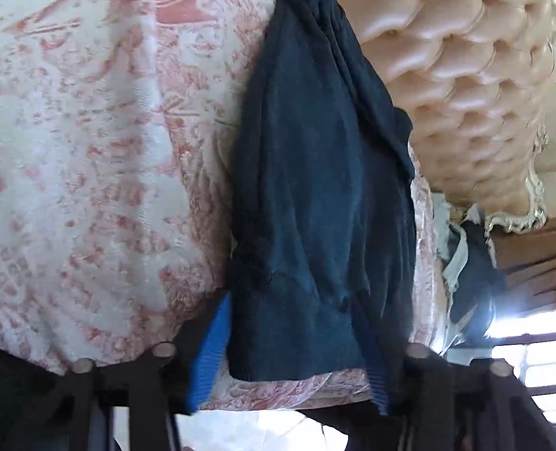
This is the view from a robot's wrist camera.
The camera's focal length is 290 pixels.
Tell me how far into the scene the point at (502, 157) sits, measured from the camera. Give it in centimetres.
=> 83.6 centimetres
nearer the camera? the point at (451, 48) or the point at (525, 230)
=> the point at (451, 48)
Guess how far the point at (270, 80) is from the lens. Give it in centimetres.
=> 14.9 centimetres
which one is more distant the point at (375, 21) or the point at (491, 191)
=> the point at (491, 191)
